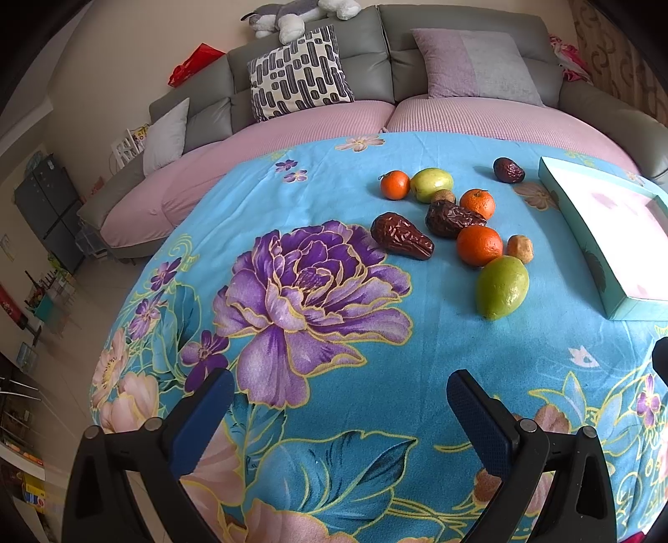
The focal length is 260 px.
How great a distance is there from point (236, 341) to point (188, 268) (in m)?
0.14

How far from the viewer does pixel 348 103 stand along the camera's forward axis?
70.3 centimetres

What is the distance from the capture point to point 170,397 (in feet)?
0.56

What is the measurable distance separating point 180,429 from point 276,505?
3.77 inches

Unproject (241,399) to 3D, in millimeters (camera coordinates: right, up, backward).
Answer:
(-70, -76, -164)

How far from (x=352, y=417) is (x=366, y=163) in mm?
335

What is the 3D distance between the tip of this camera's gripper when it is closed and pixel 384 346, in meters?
0.05

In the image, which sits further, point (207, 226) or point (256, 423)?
point (207, 226)

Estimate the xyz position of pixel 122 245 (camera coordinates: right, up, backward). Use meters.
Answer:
(-1.177, 0.265, -1.007)

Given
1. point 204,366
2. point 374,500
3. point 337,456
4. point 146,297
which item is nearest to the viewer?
point 374,500

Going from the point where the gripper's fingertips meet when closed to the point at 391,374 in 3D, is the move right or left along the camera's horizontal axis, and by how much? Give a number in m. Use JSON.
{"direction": "right", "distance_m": 0.033}

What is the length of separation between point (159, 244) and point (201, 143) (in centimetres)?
59.1

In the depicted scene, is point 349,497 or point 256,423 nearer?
point 349,497

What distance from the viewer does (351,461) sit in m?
0.12

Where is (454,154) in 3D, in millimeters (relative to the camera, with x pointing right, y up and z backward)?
(172, 209, -313)

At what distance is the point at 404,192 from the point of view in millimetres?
262

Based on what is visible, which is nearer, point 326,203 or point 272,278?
point 272,278

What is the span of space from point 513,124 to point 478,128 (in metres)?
0.10

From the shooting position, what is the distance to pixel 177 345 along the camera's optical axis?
0.20 metres

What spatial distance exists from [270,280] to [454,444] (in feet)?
0.64

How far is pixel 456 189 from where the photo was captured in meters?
0.26

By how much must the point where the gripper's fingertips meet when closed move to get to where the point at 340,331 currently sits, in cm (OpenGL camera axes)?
(0.2, 0.9, -4.8)

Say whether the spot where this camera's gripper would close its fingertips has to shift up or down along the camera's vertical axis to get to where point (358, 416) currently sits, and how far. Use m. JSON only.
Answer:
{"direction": "down", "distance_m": 0.037}

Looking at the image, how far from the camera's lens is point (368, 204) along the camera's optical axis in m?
0.27

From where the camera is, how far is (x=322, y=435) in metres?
0.13

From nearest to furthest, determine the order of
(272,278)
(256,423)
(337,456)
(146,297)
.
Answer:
(337,456) → (256,423) → (272,278) → (146,297)

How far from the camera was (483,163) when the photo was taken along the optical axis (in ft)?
0.94
